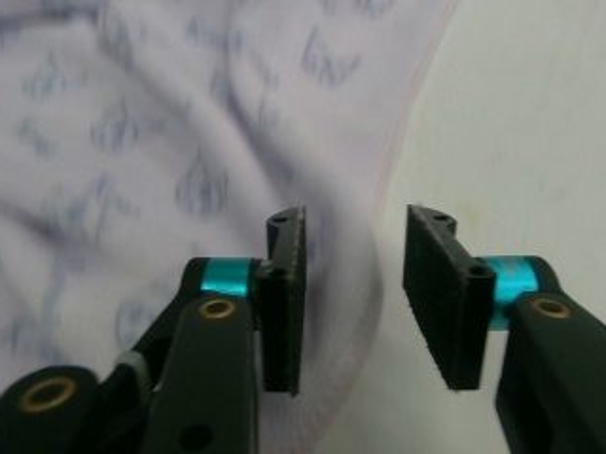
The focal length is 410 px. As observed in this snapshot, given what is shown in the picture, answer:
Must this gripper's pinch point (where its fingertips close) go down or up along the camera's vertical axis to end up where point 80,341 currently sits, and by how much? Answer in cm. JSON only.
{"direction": "down", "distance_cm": 2.2}

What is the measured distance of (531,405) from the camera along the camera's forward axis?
0.201 ft

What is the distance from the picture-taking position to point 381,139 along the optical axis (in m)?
0.170

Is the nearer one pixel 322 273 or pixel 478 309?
pixel 478 309

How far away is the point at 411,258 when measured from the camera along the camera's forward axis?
0.100 meters

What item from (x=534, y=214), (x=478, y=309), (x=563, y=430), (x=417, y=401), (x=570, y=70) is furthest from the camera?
(x=570, y=70)

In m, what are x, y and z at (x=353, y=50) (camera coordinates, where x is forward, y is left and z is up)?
(0.185, -0.023, 0.080)

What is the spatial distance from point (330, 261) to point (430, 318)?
0.041 metres

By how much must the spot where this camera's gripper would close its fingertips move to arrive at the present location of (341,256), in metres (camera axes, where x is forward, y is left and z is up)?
(0.010, 0.000, 0.000)

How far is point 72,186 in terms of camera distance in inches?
6.05

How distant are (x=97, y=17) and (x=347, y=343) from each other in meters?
0.196

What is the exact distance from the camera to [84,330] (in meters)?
0.112

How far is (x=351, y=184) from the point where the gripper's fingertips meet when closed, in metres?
0.042

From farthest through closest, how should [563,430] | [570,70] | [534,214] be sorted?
[570,70]
[534,214]
[563,430]

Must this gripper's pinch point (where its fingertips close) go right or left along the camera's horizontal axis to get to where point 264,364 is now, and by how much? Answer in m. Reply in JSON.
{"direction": "left", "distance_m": 0.019}

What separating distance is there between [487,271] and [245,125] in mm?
119

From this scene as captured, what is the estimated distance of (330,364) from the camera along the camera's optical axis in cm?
9.8

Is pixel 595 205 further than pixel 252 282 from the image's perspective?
Yes

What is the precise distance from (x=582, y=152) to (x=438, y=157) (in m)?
0.060

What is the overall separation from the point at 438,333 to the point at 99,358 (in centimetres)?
8.4

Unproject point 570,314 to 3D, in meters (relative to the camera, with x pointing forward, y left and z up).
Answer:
(0.065, -0.043, -0.014)

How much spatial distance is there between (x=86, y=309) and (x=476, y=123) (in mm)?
162

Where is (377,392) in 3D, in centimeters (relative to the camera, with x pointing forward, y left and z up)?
(9.9, -1.8, -4.0)

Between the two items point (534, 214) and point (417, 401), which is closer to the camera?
point (417, 401)

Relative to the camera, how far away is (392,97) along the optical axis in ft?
0.601

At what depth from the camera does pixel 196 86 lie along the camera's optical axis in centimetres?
17.2

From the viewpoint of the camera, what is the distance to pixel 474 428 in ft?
0.375
